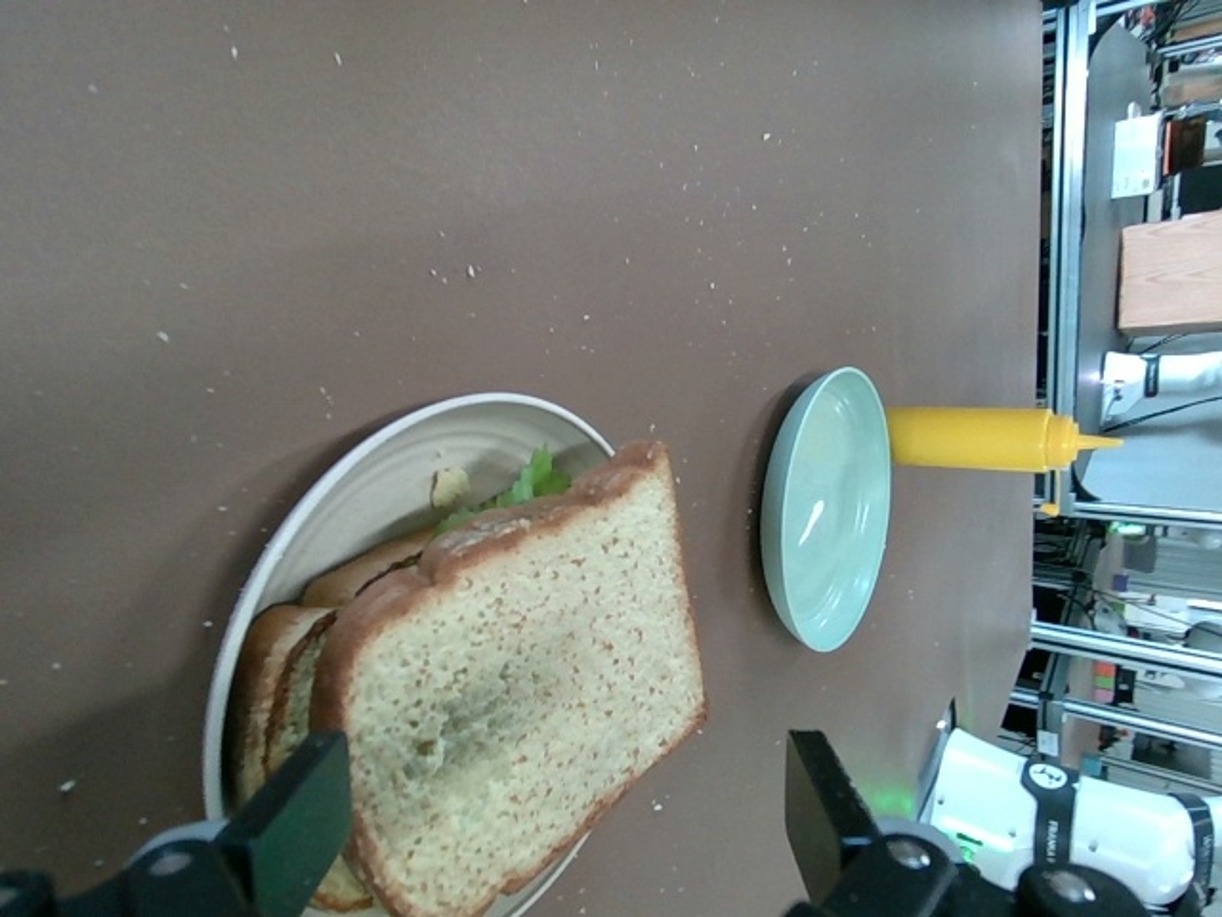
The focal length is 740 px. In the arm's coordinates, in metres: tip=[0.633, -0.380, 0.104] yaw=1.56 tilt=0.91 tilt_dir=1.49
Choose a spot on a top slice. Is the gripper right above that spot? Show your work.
Top slice: pixel (506, 690)
Where the gripper would land: (424, 687)
Gap right in the image ≈ 0.026 m
Gap up in the image ≈ -0.011 m
Image right, in the arm's axes = (cos(yaw), sin(yaw)) = (cos(1.56), sin(1.56)) = (0.011, 1.000)
Image up, in the arm's axes = (-sin(yaw), cos(yaw)) = (-1.000, 0.011)
Move = gap right × image right + gap up × image up = 0.026 × (0.011, 1.000) + (-0.011) × (-1.000, 0.011) = (0.011, 0.026) m
Target = tip + move = (0.633, -0.380) + (0.011, 0.026) = (0.644, -0.354) m
Length of the move = √(0.011² + 0.026²) = 0.028 m
Lined up (within 0.02 m)? 0.028 ≥ 0.02, so no
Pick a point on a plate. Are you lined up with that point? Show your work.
Plate: pixel (365, 501)
Where the gripper would land: (424, 687)
Gap right in the image ≈ 0.020 m (measured in the arm's xy plane; from this camera angle, the point appears left of the landing spot)
Gap up in the image ≈ 0.041 m
Image right, in the arm's axes = (cos(yaw), sin(yaw)) = (cos(1.56), sin(1.56)) = (0.011, 1.000)
Image up, in the arm's axes = (-sin(yaw), cos(yaw)) = (-1.000, 0.011)
Move = gap right × image right + gap up × image up = 0.020 × (0.011, 1.000) + 0.041 × (-1.000, 0.011) = (-0.041, 0.020) m
Target = tip + move = (0.633, -0.380) + (-0.041, 0.020) = (0.592, -0.360) m
Length of the move = √((-0.041)² + 0.020²) = 0.046 m
Lined up (within 0.02 m)? 0.046 ≥ 0.02, so no
